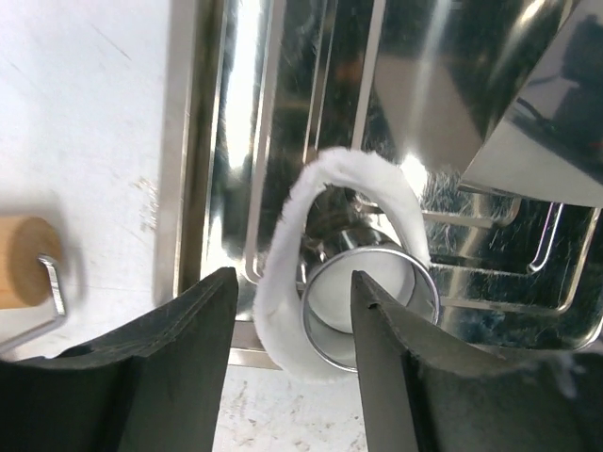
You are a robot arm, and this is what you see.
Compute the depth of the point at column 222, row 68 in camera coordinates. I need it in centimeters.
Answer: ~18.3 centimeters
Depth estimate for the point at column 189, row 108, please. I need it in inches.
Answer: ~7.3 inches
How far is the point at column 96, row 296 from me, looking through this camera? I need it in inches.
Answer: ~8.0 inches
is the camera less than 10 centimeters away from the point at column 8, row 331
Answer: No
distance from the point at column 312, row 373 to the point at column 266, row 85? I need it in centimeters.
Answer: ~13.6 centimeters
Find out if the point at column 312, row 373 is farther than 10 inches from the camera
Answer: No
